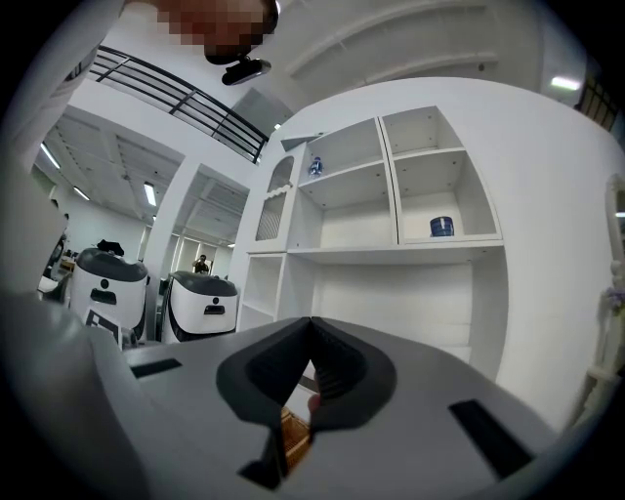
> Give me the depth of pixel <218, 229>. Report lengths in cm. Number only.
449.3
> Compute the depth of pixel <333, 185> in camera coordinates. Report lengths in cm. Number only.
61.3
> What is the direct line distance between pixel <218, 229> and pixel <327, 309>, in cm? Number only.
510.7
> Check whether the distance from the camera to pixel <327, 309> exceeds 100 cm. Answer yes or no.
no
